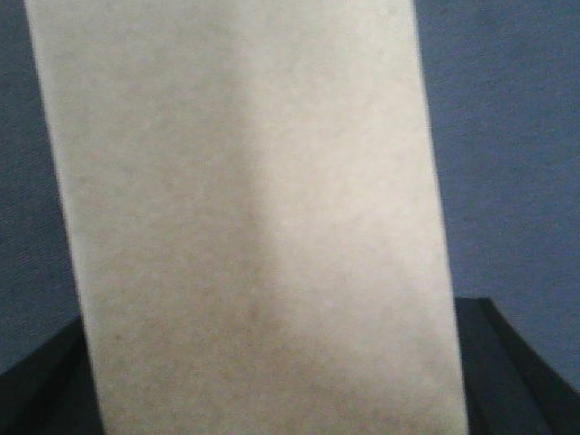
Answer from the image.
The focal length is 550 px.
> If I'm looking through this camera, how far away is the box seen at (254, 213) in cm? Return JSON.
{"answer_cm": 8.1}
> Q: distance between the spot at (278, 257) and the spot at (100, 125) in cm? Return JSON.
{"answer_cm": 3.1}
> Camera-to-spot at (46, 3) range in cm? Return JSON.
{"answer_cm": 7.6}
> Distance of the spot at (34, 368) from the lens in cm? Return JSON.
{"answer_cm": 8.6}
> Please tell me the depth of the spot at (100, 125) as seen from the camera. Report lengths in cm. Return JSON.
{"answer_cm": 7.8}
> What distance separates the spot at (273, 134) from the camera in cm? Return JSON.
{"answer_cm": 8.0}
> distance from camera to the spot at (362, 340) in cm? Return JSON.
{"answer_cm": 8.3}
